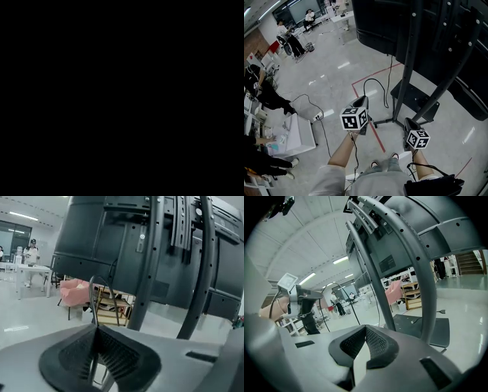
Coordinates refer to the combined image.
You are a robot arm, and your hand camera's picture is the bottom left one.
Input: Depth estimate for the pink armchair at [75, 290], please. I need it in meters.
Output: 1.602
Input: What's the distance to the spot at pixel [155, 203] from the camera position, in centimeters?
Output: 26.9
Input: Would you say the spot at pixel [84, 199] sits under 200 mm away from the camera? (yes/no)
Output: No.
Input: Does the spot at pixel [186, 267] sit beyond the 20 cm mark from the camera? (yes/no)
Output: Yes.
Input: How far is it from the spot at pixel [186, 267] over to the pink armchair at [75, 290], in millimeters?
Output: 1622
